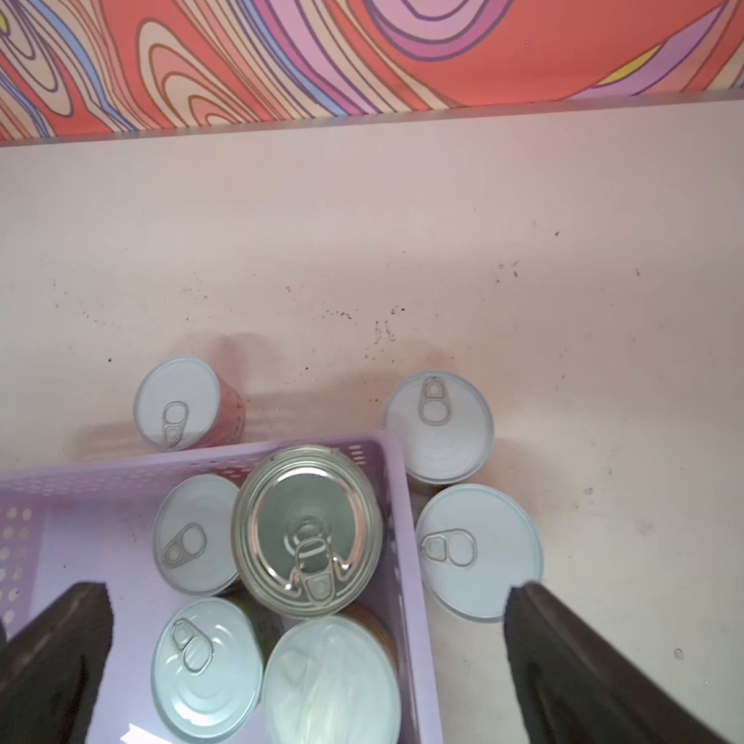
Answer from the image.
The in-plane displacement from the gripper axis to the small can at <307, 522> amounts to 0.5 cm left and 9.2 cm down.
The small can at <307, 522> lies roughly 14.7 cm from the fingertips.
